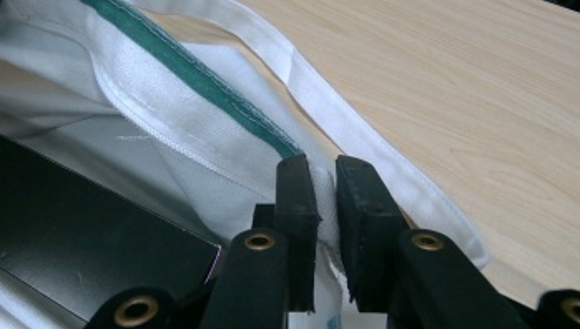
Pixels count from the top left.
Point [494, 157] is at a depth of 22.6 cm.
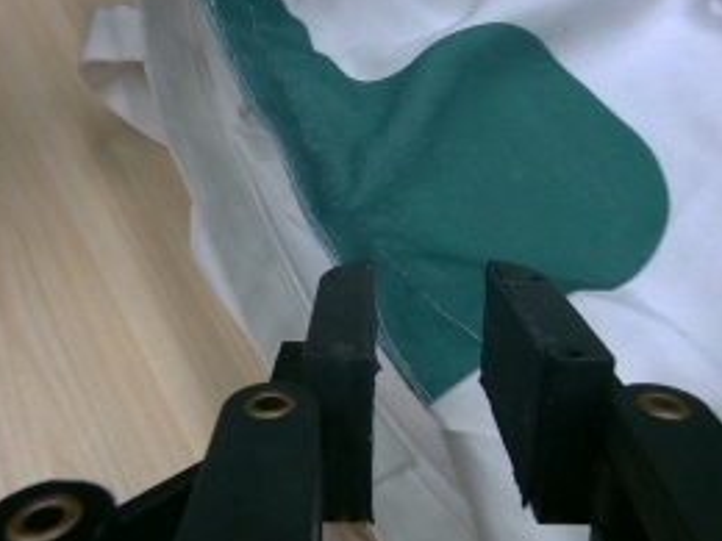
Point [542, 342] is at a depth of 7.6 cm.
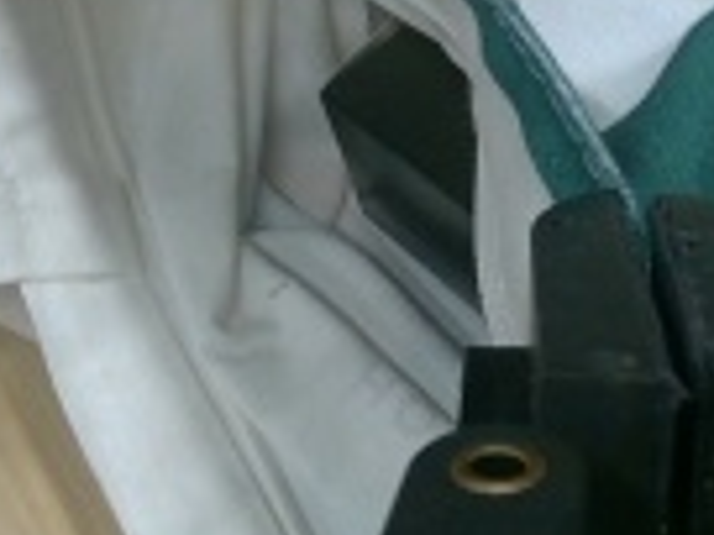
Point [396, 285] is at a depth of 26.7 cm.
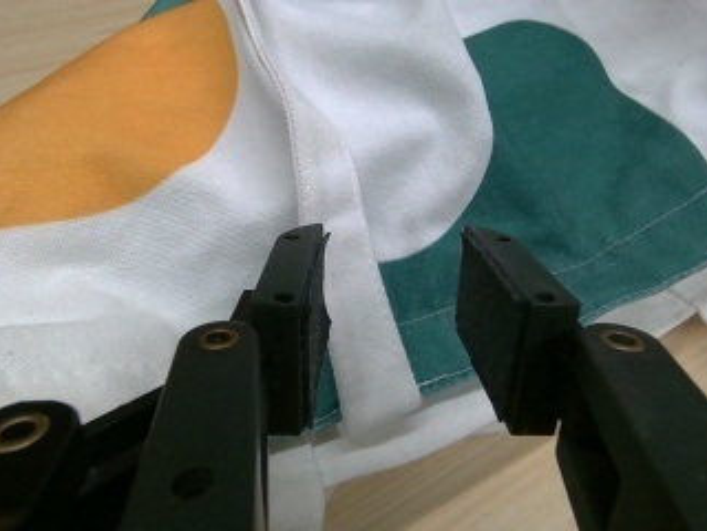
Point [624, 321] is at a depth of 16.4 cm.
